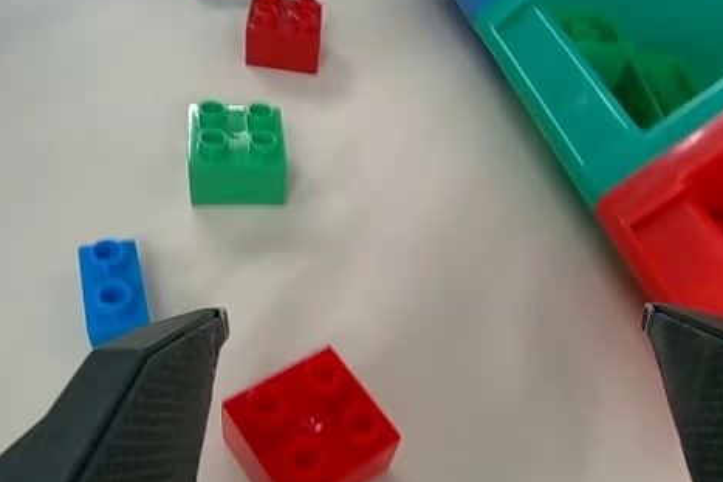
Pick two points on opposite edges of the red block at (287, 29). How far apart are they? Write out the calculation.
Real span ≈ 3.1 cm
Opposite edges: (246, 24), (320, 34)
Span in the image = sqrt((320 - 246)^2 + (34 - 24)^2) = 75 px
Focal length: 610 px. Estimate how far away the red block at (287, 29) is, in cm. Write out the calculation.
Depth = focal length * real span / span in the image = 610 * 3.1 / 75 = 25.2 cm
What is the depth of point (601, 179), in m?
0.218
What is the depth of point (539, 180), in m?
0.266
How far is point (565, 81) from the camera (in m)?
0.240
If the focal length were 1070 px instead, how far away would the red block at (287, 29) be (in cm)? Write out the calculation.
Depth = focal length * real span / span in the image = 1070 * 3.1 / 75 = 44.2 cm
